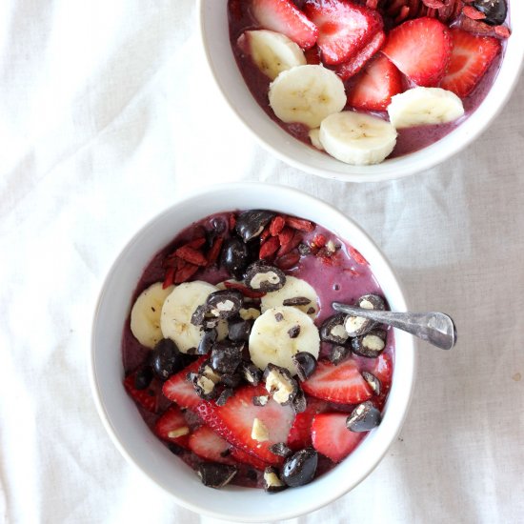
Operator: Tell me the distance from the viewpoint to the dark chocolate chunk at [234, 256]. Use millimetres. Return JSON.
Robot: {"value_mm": 477}
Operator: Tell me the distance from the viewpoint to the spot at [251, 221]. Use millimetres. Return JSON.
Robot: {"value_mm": 476}
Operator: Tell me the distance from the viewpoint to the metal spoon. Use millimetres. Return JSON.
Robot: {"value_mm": 442}
